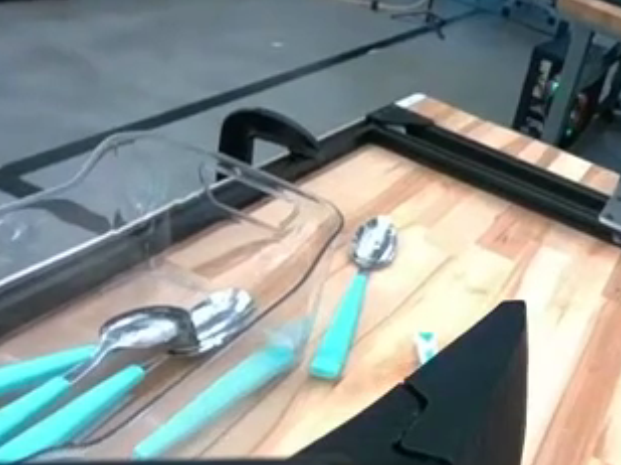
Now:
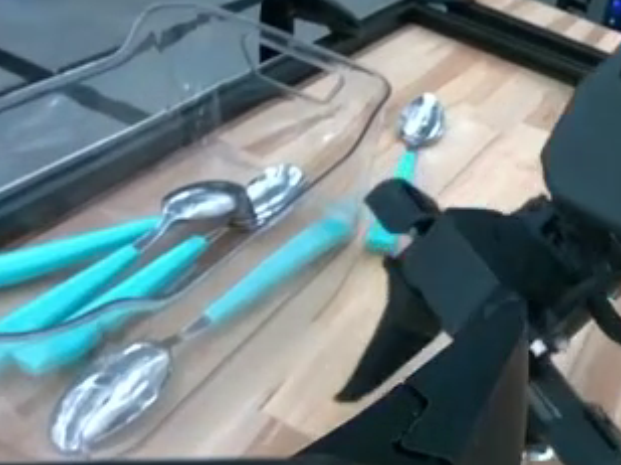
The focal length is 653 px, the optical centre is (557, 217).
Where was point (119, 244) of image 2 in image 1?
[49, 375]
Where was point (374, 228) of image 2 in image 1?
[320, 354]
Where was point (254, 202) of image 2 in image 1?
[197, 328]
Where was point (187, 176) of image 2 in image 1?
[132, 299]
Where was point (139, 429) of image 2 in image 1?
out of view
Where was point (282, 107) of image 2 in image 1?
[233, 229]
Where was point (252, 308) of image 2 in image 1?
[185, 443]
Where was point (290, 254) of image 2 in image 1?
[230, 385]
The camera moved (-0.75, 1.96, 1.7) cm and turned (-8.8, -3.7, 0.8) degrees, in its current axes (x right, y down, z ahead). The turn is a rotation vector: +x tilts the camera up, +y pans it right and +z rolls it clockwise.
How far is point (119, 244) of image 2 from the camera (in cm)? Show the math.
Match in image 1: (49, 375)
Lens distortion: too large to triangulate
Estimated depth: about 37.3 cm
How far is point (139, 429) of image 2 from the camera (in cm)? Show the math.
Match in image 1: out of view, so can't triangulate
Estimated depth: about 30.8 cm
